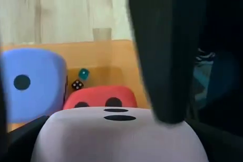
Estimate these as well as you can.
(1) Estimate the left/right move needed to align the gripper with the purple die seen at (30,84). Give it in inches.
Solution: left 3.3
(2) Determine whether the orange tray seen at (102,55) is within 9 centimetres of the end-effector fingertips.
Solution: no
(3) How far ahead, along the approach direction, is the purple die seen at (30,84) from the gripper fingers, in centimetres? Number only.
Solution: 8.4
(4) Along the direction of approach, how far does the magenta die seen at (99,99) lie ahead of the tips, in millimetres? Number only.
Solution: 82
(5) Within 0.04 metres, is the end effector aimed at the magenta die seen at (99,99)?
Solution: yes
